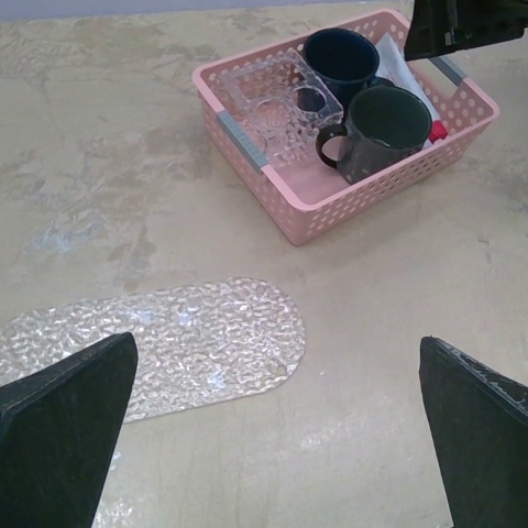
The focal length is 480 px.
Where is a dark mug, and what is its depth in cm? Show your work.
Position in the image: (385, 129)
Edge pixels: (319, 157), (423, 104)
Size in pixels = √((423 − 319)² + (157 − 104)²) = 117 px
True size ≈ 12.6 cm
Distance from the camera = focal length × true size ÷ size in pixels = 480 × 12.6 ÷ 117 = 51.7 cm
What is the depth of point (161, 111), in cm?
57.2
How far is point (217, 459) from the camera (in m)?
0.402
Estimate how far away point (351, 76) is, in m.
0.567
